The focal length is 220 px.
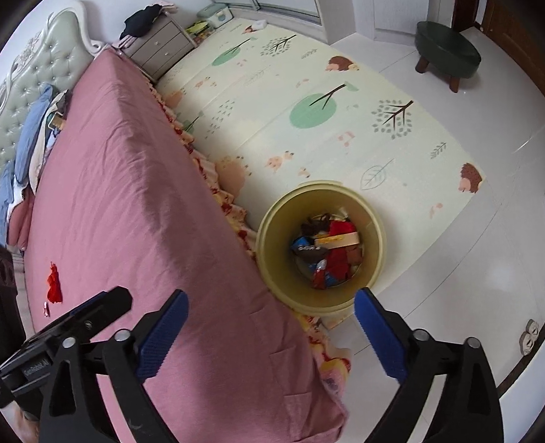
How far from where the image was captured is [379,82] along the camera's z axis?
2.327ft

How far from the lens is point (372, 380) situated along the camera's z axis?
562 millimetres

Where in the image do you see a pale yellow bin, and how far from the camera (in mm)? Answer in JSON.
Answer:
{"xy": [270, 247], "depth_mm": 519}

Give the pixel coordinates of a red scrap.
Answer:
[54,286]

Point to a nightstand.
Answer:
(156,43)

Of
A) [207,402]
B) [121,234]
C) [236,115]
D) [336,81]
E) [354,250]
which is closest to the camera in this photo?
[207,402]

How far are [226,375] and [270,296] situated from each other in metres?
0.22

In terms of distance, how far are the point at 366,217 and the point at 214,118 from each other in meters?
0.84

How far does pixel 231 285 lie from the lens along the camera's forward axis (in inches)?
12.79

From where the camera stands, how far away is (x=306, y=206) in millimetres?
583

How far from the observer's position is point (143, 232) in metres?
0.29

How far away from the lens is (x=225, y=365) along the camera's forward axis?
0.22m

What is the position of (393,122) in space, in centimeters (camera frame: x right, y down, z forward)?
(46.6, -38.6, 67.3)

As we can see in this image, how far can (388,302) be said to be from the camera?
0.60 m

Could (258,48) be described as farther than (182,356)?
Yes

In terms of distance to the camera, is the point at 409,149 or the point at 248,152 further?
the point at 248,152

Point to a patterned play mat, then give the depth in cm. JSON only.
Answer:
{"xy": [307, 118], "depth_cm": 78.2}

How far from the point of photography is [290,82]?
83.5 centimetres

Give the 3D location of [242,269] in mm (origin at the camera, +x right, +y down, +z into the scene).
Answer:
(-58, 90, 398)

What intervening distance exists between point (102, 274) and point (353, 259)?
0.66 meters

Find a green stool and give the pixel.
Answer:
[446, 50]

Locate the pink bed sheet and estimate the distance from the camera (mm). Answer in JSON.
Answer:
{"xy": [114, 188], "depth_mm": 330}

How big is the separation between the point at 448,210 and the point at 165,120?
1066 millimetres
